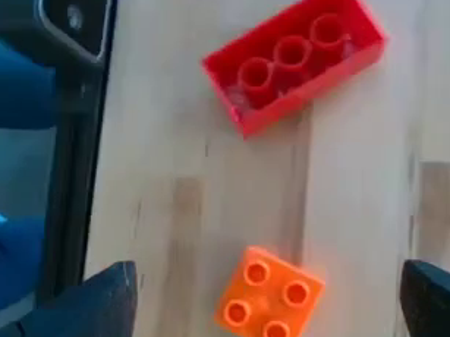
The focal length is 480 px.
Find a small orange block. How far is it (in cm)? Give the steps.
Position in the image: (271, 302)
Endpoints: (229, 282), (309, 322)
Apparent size = √((309 - 229)² + (322 - 282)²) = 89 px
Actual size ≈ 3.2 cm
Distance = focal length × actual size / apparent size = 480 × 3.2 / 89 = 17.3 cm
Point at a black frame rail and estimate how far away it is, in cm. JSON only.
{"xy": [81, 154], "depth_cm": 21.5}
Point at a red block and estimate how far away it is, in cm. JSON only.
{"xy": [293, 52], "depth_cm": 18.6}
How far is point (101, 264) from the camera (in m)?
0.207
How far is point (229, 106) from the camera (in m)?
0.182
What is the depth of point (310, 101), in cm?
19.8
